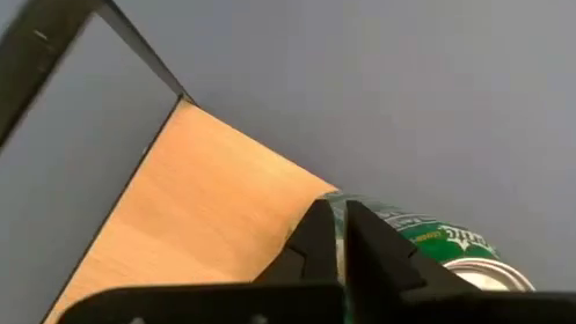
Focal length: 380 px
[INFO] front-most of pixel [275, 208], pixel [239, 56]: pixel [275, 208]
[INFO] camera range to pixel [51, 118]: 23.6 centimeters
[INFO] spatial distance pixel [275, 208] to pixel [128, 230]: 7.8 centimeters
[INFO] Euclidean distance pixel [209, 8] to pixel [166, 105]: 7.2 centimeters
